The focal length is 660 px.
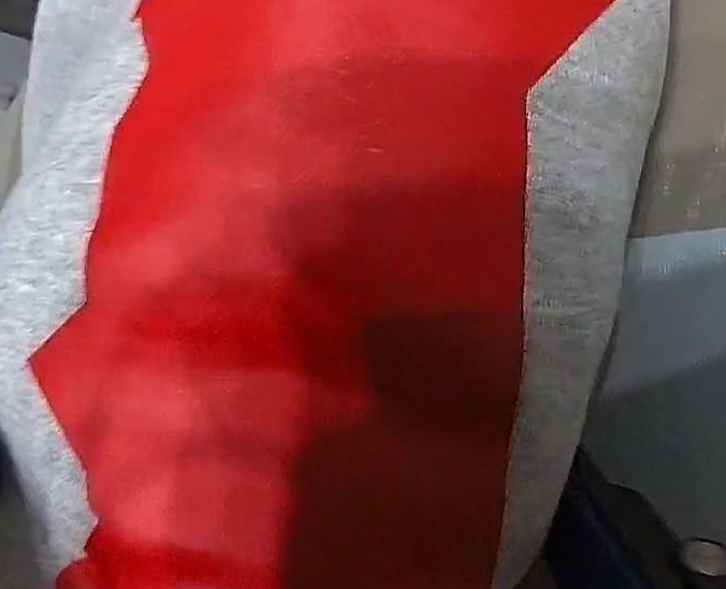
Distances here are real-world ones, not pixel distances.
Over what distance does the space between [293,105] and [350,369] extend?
34mm

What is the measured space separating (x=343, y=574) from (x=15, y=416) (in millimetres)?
56

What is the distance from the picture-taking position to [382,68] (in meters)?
0.081

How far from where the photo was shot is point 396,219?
0.268 feet

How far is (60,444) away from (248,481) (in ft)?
0.103

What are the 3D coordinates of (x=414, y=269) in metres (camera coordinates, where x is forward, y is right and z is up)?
(0.082, 0.006, 0.003)

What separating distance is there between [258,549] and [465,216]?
52 mm

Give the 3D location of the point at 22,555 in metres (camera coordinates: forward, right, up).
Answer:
(0.097, -0.056, -0.046)

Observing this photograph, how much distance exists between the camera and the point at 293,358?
0.083 meters

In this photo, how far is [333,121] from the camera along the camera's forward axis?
8.1 centimetres

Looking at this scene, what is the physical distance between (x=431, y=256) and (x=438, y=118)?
0.017 m

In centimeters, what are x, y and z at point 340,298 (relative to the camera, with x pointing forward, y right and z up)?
(8.2, -0.3, -0.1)

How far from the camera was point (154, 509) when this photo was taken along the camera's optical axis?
87 mm

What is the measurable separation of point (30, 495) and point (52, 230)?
4.5 cm

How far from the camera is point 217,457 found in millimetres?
82

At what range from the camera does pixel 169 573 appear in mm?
87

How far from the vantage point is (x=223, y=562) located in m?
0.086

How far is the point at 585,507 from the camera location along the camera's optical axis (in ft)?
0.304
